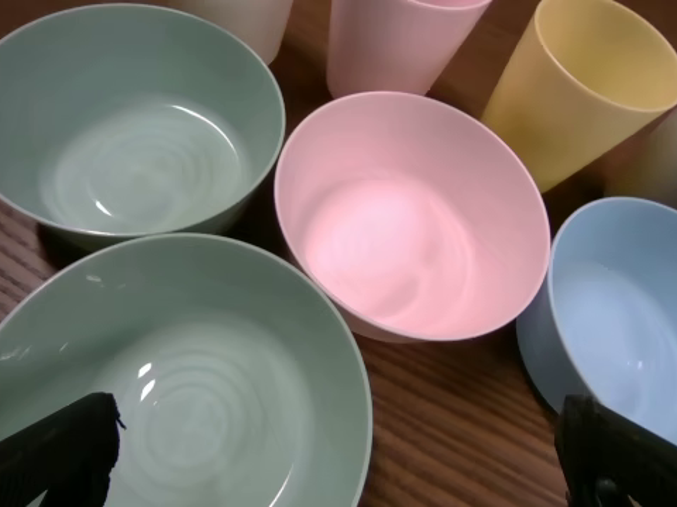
The spot at 50,385 is at a depth of 15.8 centimeters.
Between the spot at 547,316 and the spot at 28,407, the one that lies farther from the camera is the spot at 547,316.
The spot at 129,297 lies at roughly 17.0 centimeters from the camera.
Of the pair the spot at 50,316 and the spot at 622,296, the one farther out is the spot at 622,296.
The spot at 31,127 sits 20.3 centimeters from the camera.
